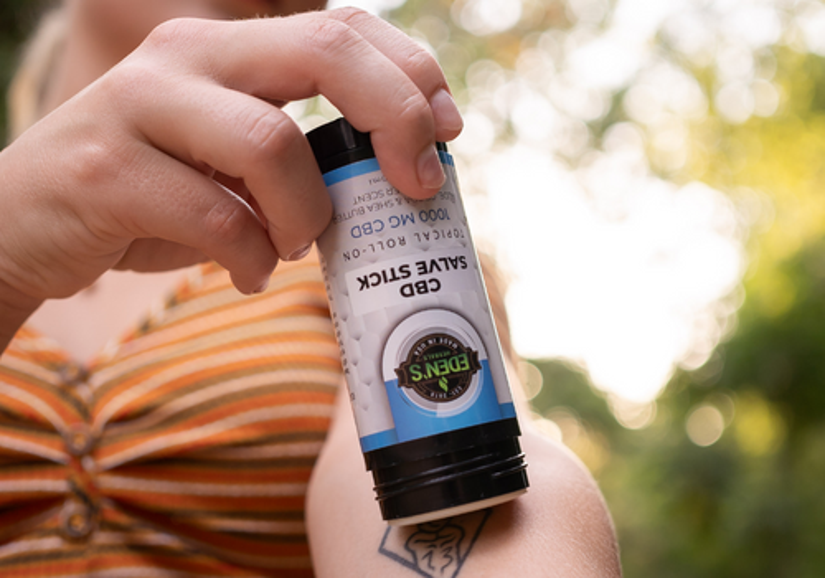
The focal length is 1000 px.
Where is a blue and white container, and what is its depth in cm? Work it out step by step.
Pixel: (416, 341)
Opposite edges: (344, 119), (462, 512)
Span in pixels = sqrt((462 - 344)**2 + (512 - 119)**2) = 410 px
Real span ~ 10.6 cm
Distance = focal length * real span / span in pixels = 1000 * 10.6 / 410 = 25.9 cm
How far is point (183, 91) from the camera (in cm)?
24.6
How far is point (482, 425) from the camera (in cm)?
25.8
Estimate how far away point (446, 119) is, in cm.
25.9
